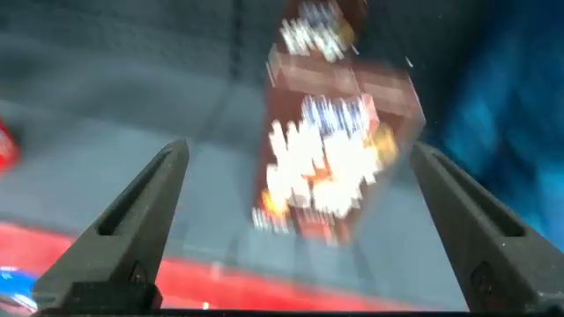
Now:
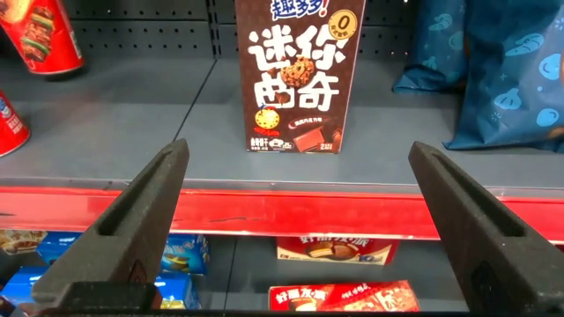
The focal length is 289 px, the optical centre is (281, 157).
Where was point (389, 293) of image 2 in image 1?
out of view
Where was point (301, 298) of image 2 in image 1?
out of view
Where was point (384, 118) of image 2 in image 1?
[396, 201]
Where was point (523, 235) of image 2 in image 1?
on the gripper
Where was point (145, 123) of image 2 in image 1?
[147, 159]
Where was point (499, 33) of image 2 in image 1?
[538, 158]
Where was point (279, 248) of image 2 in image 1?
hidden
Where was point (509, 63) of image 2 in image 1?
[542, 197]
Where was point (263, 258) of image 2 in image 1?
hidden
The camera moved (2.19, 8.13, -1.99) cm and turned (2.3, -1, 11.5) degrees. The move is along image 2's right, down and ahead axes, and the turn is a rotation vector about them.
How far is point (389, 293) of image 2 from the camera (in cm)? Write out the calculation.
Same point in image 1: out of view, so can't triangulate
Depth by eye ≈ 49.2 cm
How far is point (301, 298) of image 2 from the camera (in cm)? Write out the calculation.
Same point in image 1: out of view, so can't triangulate
Depth by eye ≈ 48.7 cm
